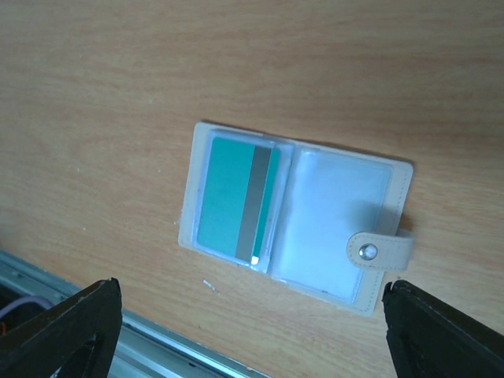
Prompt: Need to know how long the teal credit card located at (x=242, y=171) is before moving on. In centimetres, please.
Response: 8.6 centimetres

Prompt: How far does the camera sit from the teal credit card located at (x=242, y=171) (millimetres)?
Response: 226 millimetres

